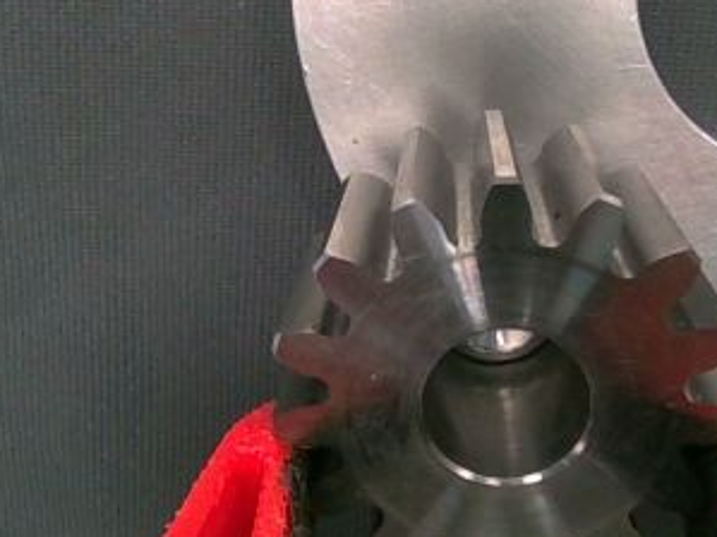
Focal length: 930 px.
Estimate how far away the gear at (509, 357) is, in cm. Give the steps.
Actual size ≈ 3.6 cm
Endpoints: (345, 468), (683, 240)
Size in the image = sqrt((683 - 345)^2 + (468 - 240)^2) = 408 px
Depth = focal length * actual size / size in the image = 930 * 3.6 / 408 = 8.2 cm
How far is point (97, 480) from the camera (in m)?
0.150
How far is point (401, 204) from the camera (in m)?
0.079
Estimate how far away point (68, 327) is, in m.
0.141
